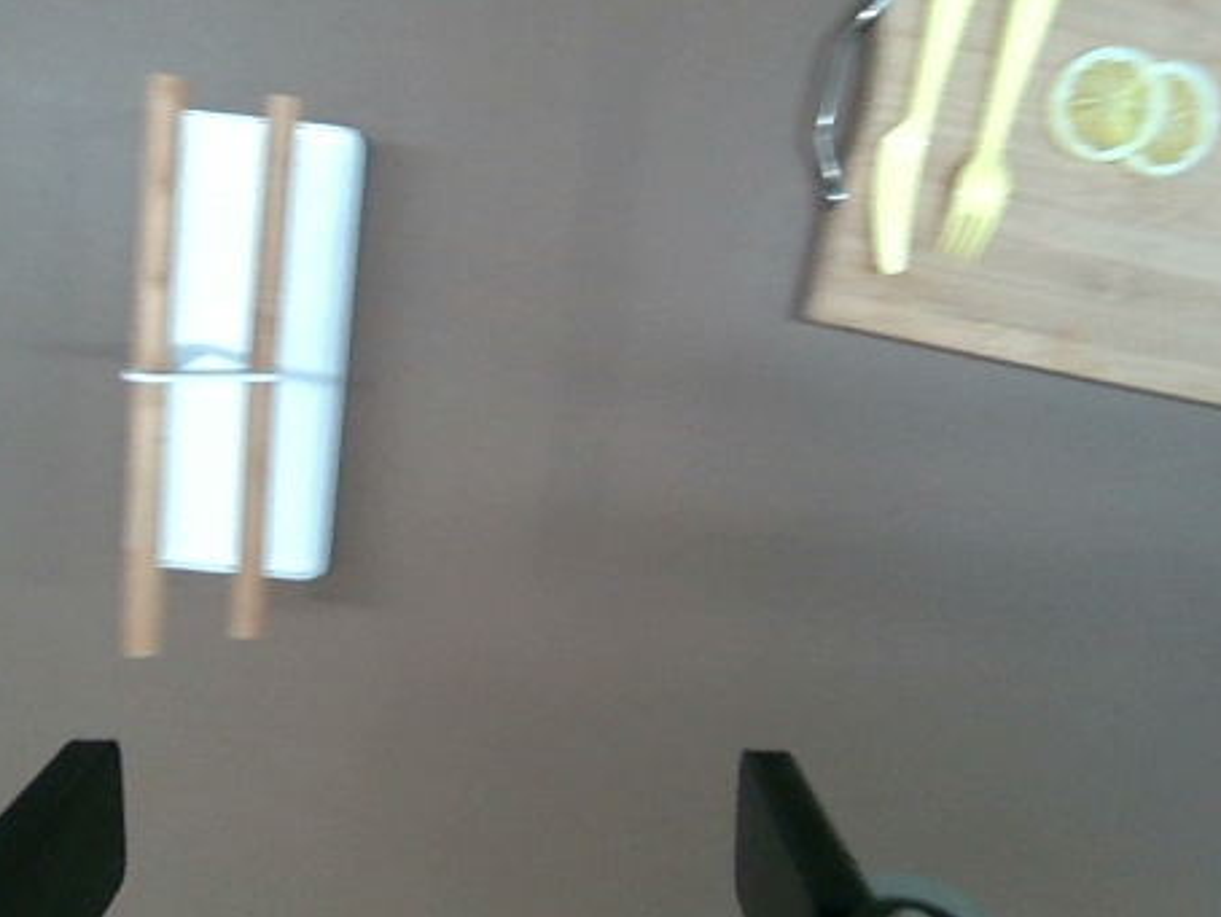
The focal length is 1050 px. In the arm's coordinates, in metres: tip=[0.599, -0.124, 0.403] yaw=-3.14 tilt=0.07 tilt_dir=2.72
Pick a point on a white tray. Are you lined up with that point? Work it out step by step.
White tray: at (316, 367)
Spot straight below the gripper: (432, 443)
Gap right in the image ≈ -0.059 m
Gap up in the image ≈ 0.044 m
Image right, in the arm's axes = (cos(yaw), sin(yaw)) = (cos(-3.14), sin(-3.14)) = (-1.000, -0.002)
Image up, in the arm's axes = (-sin(yaw), cos(yaw)) = (0.002, -1.000)
Move = gap right × image right + gap up × image up = -0.059 × (-1.000, -0.002) + 0.044 × (0.002, -1.000) = (0.059, -0.044) m
Target = tip + move = (0.599, -0.124) + (0.059, -0.044) = (0.658, -0.168) m
Distance to move = √(0.059² + (-0.044)²) = 0.074 m
Lined up (within 0.02 m)? 0.074 ≥ 0.02, so no
